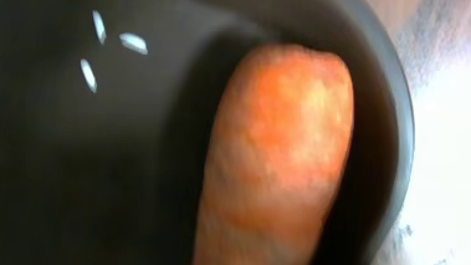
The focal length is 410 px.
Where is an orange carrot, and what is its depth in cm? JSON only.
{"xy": [270, 200], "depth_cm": 8.0}
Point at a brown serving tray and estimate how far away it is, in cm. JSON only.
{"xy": [387, 138], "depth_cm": 9.9}
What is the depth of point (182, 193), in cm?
11.3
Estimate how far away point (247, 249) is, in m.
0.084
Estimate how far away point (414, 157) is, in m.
0.100
